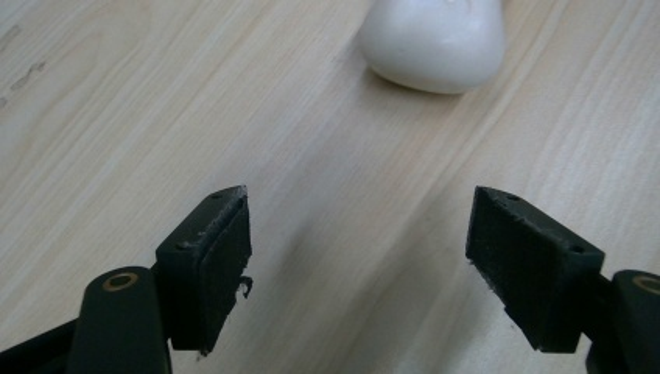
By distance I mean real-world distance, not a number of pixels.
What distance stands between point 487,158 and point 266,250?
9.1cm

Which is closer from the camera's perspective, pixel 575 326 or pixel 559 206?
pixel 575 326

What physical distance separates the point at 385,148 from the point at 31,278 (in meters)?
0.15

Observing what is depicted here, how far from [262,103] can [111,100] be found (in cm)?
6.9

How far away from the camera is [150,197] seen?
0.447 feet

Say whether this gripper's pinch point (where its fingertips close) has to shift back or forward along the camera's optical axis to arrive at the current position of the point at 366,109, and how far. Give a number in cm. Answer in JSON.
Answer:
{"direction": "forward", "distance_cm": 2.5}

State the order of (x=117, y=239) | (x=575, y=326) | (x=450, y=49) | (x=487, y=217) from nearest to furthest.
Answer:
(x=575, y=326)
(x=487, y=217)
(x=450, y=49)
(x=117, y=239)

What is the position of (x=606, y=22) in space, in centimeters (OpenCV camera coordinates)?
(11.5, -6.9, 14.0)

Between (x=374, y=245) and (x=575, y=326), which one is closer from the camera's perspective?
(x=575, y=326)

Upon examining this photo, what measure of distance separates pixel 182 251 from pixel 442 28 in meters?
0.10

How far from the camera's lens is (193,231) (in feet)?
0.24

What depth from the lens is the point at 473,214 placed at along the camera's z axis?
0.312 ft

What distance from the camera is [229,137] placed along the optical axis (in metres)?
0.14

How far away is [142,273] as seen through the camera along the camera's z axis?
6.6 centimetres

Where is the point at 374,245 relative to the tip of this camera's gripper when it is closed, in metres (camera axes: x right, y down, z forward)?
(0.007, 0.014, 0.012)

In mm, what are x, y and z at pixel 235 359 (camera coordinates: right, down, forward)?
(-34, 61, 119)

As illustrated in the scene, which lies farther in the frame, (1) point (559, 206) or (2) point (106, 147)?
(2) point (106, 147)

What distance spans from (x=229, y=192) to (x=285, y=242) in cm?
4.3

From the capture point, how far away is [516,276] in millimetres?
78

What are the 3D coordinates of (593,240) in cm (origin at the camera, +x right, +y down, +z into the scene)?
(9.4, 1.9, 12.0)

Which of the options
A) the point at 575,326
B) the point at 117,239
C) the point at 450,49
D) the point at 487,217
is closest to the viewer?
the point at 575,326

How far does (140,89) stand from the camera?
14.9cm

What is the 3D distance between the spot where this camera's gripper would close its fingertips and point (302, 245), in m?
0.03

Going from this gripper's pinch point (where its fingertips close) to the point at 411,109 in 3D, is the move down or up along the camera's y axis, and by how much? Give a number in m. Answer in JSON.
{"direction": "up", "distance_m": 0.039}

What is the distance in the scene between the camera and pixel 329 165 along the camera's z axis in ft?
0.44

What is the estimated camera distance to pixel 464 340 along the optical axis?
0.378 ft

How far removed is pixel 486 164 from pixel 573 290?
0.07 m
